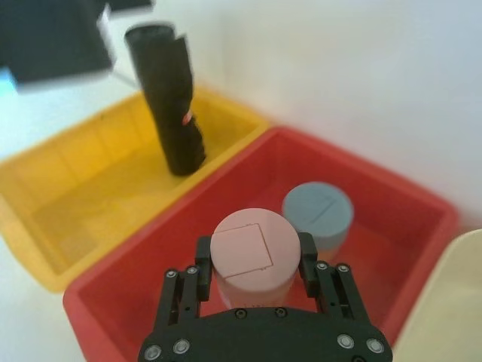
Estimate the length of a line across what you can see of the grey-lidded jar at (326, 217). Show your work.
True size ≈ 5.1 cm
Edge pixels: (295, 187), (346, 236)
Size in the image = √((346 - 295)² + (236 - 187)²) = 71 px
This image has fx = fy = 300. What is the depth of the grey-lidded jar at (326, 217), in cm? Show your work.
Distance = focal length · true size / size in the image = 300 · 5.1 / 71 = 21.5 cm
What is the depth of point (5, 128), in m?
0.463
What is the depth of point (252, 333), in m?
0.104
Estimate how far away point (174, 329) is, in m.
0.107
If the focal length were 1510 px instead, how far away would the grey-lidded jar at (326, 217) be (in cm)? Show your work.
Distance = focal length · true size / size in the image = 1510 · 5.1 / 71 = 108.5 cm
